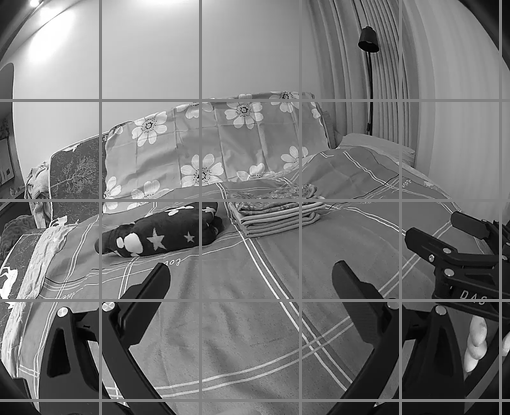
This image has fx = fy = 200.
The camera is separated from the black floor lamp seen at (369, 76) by 90.6 cm.
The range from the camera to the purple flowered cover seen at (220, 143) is 106.7 cm.
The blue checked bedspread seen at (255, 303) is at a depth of 29.4 cm.
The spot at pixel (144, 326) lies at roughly 7.0 cm from the camera.
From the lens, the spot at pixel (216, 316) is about 27.5 cm away.
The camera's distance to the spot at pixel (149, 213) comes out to 71.1 cm.
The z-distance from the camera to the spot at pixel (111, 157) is 92.2 cm.
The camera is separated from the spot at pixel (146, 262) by 41.9 cm.
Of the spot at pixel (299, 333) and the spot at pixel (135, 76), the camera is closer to the spot at pixel (299, 333).
